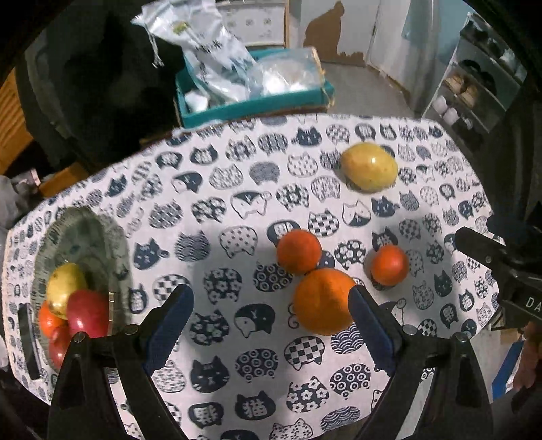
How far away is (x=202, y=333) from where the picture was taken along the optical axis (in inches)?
6.77

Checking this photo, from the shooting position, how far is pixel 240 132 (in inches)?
10.75

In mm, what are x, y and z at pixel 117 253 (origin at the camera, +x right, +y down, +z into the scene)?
(-194, 31, 212)

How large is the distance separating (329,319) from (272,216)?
0.434ft

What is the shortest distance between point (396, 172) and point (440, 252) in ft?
0.443

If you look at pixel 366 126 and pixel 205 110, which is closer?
pixel 366 126

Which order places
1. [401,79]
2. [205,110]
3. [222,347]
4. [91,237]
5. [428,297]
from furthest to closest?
[401,79] → [205,110] → [91,237] → [428,297] → [222,347]

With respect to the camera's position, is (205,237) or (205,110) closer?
(205,237)

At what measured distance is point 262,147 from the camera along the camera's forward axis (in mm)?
270

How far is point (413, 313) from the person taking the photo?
0.604 feet

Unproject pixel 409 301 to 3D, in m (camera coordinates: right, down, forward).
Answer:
(0.164, 0.086, 0.194)

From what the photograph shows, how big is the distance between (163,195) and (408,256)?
0.316 metres

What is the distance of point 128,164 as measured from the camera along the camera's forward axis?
0.258 meters

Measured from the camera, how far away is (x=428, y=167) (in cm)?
28.3

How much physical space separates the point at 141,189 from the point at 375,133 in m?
0.366

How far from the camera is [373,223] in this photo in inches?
9.66

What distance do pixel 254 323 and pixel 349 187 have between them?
0.208 meters

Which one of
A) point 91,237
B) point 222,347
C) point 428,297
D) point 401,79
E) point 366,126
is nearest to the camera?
point 222,347

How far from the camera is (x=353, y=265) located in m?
0.223

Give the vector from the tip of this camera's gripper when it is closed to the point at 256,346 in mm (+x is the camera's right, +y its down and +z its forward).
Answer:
(-13, 80, 49)

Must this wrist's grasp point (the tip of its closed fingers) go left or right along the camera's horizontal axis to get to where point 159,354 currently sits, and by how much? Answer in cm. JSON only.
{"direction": "left", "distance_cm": 4.6}

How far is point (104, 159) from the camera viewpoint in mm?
575

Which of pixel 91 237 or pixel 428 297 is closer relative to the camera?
pixel 428 297

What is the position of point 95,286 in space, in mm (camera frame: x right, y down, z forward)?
(-237, 79, 201)

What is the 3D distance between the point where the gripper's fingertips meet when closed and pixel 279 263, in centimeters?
7.2

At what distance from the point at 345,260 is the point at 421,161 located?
9.96 inches

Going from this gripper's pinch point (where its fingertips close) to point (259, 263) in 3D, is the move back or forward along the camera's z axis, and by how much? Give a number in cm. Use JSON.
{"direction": "forward", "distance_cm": 8.8}
